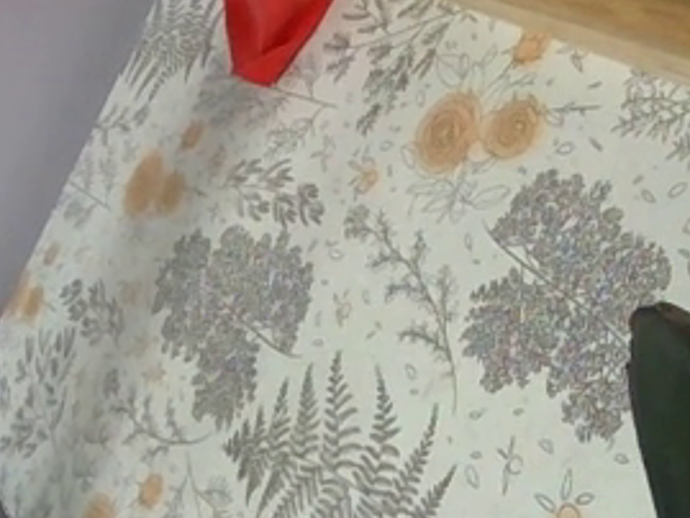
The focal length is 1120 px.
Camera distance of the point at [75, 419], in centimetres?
Approx. 68.5 centimetres

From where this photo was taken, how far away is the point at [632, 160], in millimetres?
Approx. 416 millimetres

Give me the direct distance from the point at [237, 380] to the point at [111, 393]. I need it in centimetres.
Approx. 12.9 centimetres

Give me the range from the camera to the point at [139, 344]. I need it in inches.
Approx. 25.8 inches

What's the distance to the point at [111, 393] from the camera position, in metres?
Approx. 0.661 metres

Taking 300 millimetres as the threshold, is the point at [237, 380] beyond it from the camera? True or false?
True

